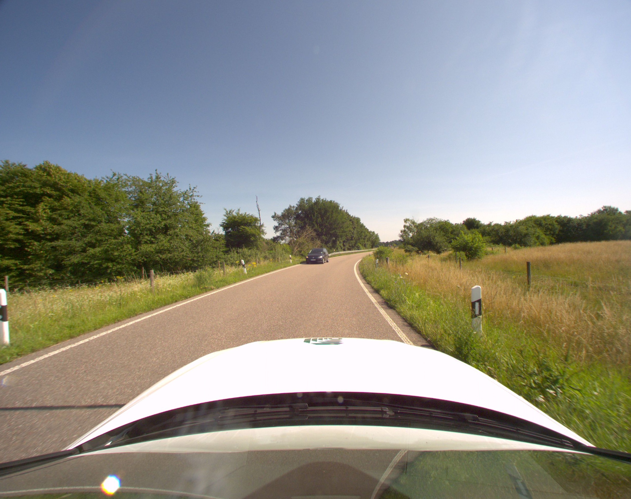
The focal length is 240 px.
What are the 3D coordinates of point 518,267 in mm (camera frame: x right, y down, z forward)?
(14961, 1424, 17771)

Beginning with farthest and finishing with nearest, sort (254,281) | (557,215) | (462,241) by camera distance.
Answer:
(557,215) > (462,241) > (254,281)

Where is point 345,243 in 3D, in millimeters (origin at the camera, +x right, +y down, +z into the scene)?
(6629, -1107, 60898)

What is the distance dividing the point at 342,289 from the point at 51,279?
22.2 meters

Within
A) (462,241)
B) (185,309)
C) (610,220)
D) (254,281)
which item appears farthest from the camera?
(610,220)

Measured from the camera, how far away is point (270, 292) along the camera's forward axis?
8177 millimetres

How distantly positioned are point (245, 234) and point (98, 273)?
44.7 ft

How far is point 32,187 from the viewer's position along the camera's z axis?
17.3 metres

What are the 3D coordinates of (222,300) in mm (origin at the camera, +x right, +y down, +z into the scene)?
(-2896, 1536, 7002)

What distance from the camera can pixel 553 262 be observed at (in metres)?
17.5

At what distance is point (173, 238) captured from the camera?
68.7 feet

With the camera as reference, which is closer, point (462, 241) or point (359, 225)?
point (462, 241)

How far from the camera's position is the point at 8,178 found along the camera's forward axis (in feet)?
54.6

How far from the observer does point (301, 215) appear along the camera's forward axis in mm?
51875

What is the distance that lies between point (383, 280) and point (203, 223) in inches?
980

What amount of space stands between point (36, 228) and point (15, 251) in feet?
9.60

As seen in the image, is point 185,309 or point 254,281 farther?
point 254,281

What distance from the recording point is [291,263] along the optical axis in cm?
2278

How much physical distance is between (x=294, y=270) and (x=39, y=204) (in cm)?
2051

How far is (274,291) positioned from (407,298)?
4505 mm

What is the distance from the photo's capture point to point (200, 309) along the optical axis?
19.8 feet

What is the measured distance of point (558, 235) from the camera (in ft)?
204
